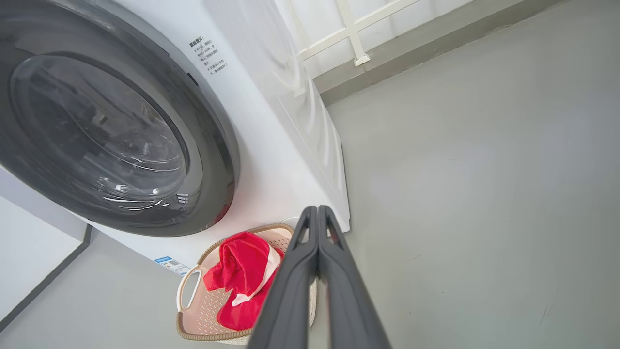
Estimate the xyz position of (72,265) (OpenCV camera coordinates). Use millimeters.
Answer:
(-1413, 541, 1376)

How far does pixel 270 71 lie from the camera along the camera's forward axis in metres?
0.415

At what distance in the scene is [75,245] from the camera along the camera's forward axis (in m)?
1.446

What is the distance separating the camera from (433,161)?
617mm

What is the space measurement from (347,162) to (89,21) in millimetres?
666

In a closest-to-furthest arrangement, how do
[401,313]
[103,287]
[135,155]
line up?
[401,313], [135,155], [103,287]

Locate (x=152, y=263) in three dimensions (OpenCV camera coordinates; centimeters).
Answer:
(-62.9, 35.7, 95.2)

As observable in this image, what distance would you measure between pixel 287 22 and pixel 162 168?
888mm

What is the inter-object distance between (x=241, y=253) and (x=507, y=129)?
0.693m

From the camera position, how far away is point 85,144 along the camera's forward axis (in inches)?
19.38

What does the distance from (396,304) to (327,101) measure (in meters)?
0.899

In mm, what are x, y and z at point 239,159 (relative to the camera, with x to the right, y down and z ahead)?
(-120, -28, 418)

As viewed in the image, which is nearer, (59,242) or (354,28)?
(354,28)

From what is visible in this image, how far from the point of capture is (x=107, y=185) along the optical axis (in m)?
0.505

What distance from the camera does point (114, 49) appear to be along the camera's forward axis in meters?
0.280

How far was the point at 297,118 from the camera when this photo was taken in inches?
18.57

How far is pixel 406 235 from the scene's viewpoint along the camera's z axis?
1.705 ft

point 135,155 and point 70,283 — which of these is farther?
point 70,283

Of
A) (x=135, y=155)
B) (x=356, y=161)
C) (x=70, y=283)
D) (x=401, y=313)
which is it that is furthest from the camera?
(x=70, y=283)

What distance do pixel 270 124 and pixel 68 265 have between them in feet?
6.153

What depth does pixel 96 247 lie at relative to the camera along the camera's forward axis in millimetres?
1363

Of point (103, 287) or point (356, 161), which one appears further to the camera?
point (103, 287)

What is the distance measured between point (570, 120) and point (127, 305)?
143.8 centimetres
